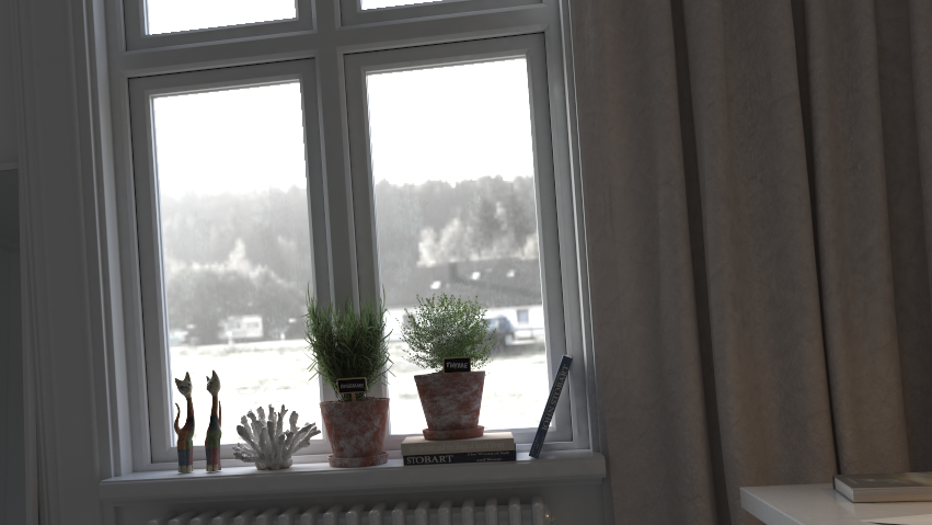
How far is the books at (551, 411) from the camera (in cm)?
206.0
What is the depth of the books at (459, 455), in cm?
209.0
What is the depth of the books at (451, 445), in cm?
208.5
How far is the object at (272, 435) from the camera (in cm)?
213.3
